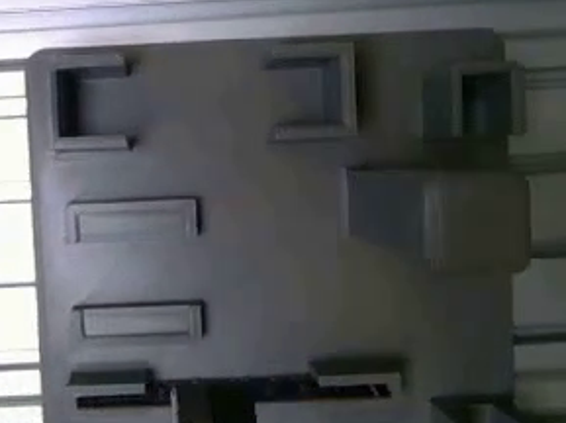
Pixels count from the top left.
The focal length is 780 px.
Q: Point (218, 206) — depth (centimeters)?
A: 35.1cm
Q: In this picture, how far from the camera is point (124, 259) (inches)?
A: 13.6in
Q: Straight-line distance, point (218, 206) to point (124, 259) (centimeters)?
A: 4.9cm
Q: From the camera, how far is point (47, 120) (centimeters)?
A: 30.4cm
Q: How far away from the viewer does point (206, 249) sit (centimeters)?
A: 35.1cm
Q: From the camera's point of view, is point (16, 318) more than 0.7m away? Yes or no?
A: no
